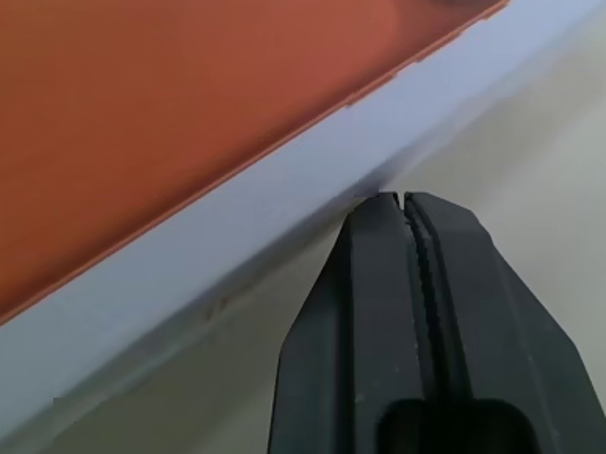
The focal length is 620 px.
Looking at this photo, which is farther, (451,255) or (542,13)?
(542,13)

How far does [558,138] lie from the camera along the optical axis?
0.135 metres

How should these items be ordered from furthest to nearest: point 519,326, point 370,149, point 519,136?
point 519,136
point 370,149
point 519,326

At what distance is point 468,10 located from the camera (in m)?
0.107

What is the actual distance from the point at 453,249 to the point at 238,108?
3.8 cm

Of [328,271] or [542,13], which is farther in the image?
[542,13]

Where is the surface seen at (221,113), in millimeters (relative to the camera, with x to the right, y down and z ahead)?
(-12, -16, 89)

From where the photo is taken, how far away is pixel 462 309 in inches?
2.57

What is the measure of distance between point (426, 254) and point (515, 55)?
48mm

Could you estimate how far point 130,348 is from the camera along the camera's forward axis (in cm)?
7.3

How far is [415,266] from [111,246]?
0.038m

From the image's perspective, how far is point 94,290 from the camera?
2.84 inches

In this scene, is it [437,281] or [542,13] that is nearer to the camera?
[437,281]

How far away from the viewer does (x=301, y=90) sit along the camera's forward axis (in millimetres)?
95

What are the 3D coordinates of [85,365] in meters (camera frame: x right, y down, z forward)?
(-0.024, 0.015, 0.070)

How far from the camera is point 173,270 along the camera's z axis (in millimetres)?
76

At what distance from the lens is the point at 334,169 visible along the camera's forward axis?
84 millimetres

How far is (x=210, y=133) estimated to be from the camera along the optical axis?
3.46 inches

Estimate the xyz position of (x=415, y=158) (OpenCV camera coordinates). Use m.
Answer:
(0.017, -0.010, 0.093)

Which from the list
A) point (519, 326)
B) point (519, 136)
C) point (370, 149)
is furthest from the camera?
point (519, 136)

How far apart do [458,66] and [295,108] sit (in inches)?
1.06

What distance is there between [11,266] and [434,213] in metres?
0.052

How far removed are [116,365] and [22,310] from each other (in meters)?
0.012
